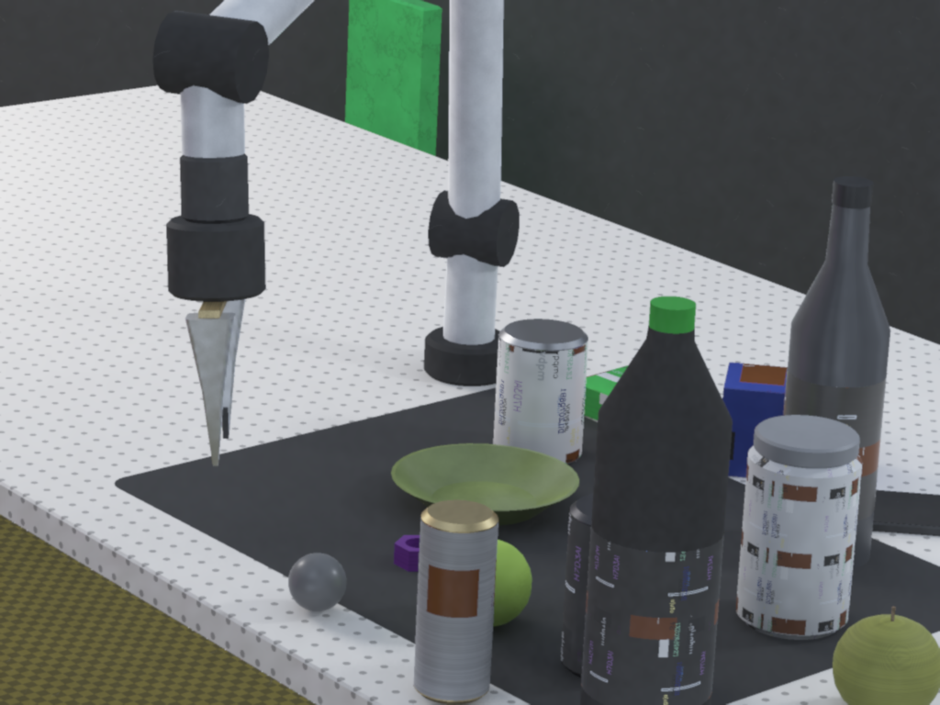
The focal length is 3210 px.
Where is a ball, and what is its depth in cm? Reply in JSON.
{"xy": [317, 582], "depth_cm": 233.1}
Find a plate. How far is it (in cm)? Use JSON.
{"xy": [486, 478], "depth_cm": 261.6}
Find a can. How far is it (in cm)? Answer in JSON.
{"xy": [455, 601], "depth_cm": 218.5}
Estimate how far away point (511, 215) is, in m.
2.83
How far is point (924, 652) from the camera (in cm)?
219.3
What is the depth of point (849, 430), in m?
2.34
